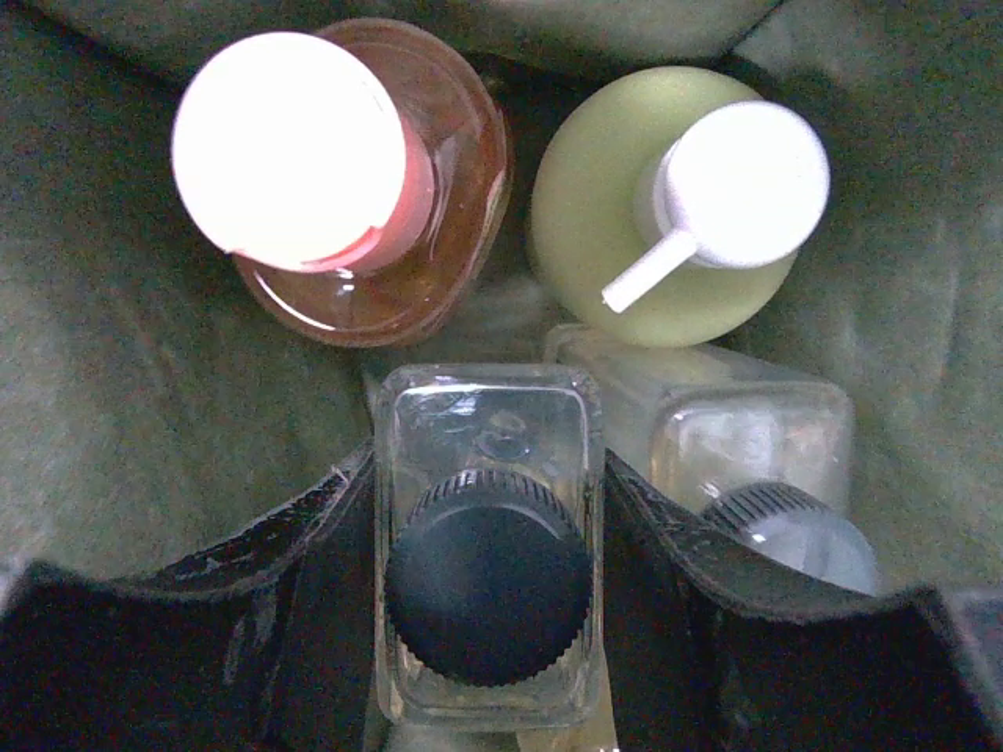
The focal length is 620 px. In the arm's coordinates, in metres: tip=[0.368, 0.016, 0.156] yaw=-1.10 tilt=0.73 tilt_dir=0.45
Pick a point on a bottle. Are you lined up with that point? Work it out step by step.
Bottle: pixel (342, 152)
Going straight down, the gripper lands at: (505, 457)
Gap right in the picture ≈ -0.021 m
Gap up in the picture ≈ 0.058 m
Picture right, in the arm's axes = (cos(yaw), sin(yaw)) = (cos(-1.10), sin(-1.10)) = (0.454, -0.891)
Picture up, in the arm's axes = (-sin(yaw), cos(yaw)) = (0.891, 0.454)
Move = gap right · picture right + gap up · picture up = -0.021 · (0.454, -0.891) + 0.058 · (0.891, 0.454) = (0.042, 0.045) m
Goal = tip + move = (0.368, 0.016) + (0.042, 0.045) = (0.410, 0.061) m
Distance to move = √(0.042² + 0.045²) = 0.062 m
Lined up (within 0.02 m)? 0.062 ≥ 0.02, so no
